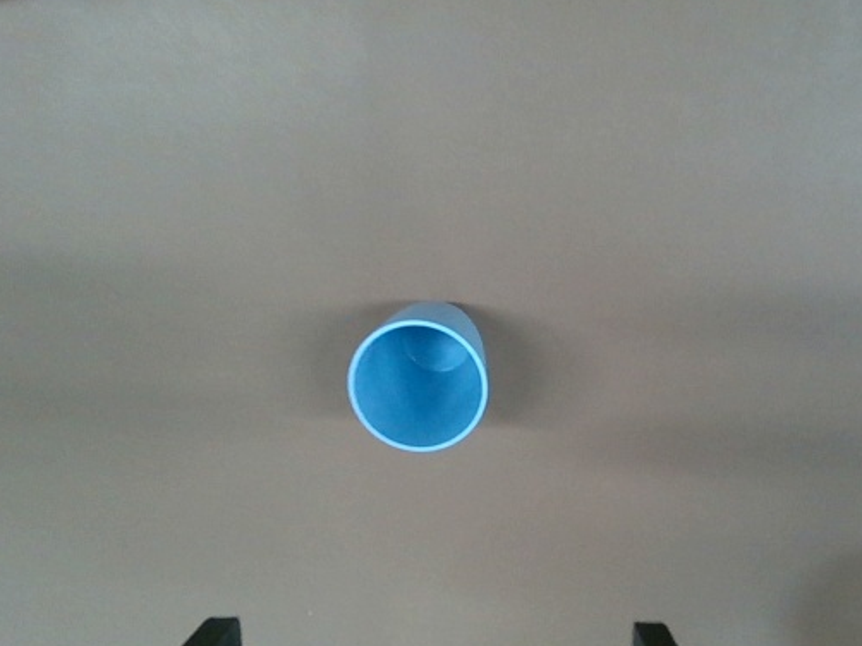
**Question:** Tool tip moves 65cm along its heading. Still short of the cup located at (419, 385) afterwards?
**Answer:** No.

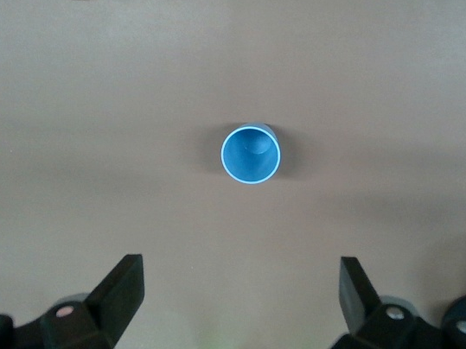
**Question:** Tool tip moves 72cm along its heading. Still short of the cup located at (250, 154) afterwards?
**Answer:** No.

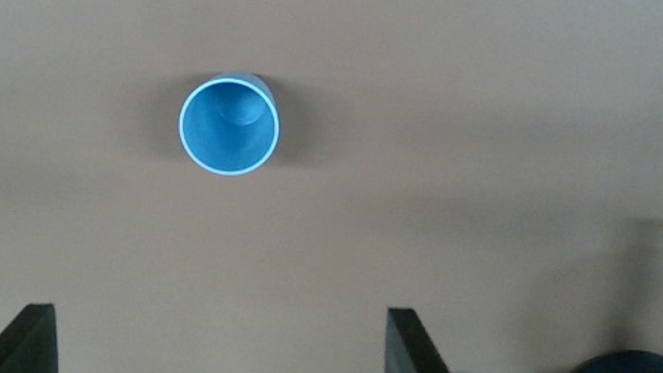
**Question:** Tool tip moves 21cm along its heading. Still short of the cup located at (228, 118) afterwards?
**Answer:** Yes.

